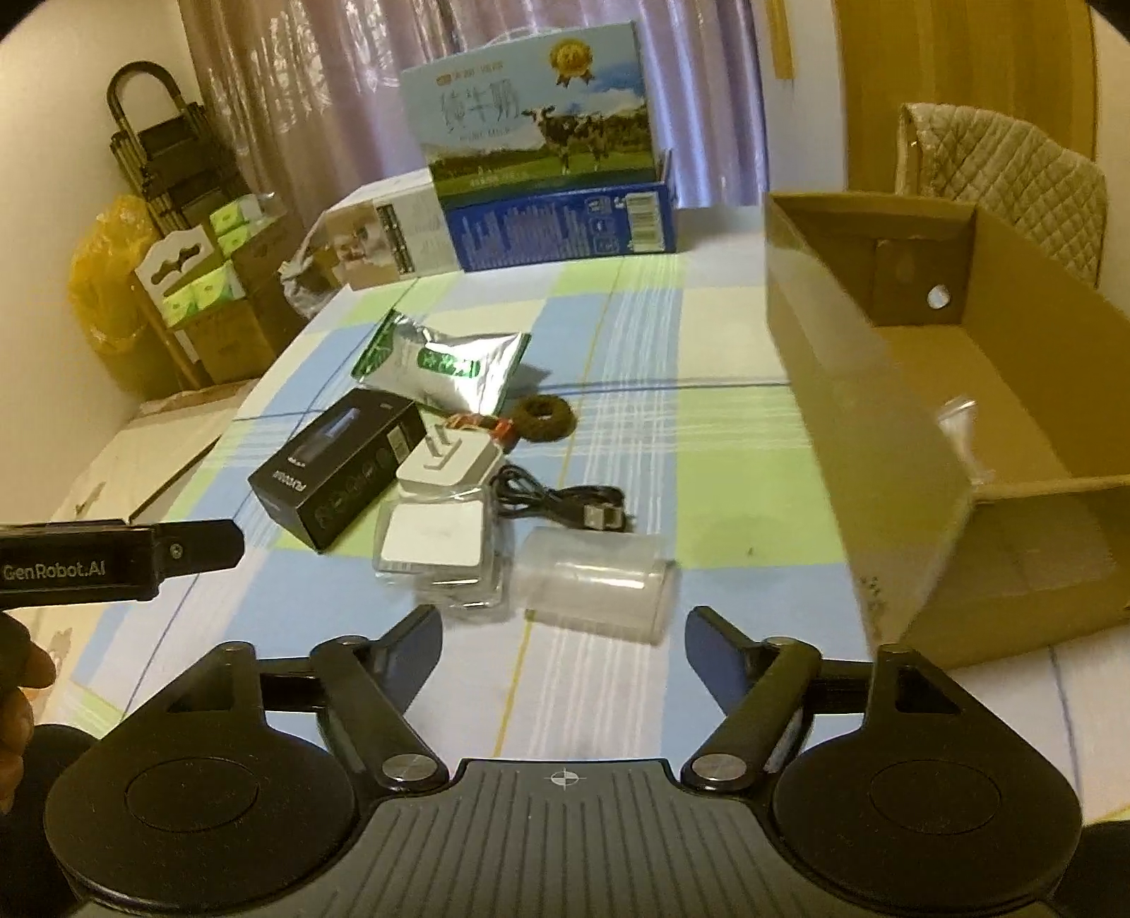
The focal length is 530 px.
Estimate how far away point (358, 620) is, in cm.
29.8
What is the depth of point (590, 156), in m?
0.509
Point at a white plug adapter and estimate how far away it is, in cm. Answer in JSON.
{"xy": [449, 460], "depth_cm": 34.5}
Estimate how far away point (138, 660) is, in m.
0.295
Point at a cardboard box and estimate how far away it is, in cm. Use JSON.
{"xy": [1002, 553], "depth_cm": 13.6}
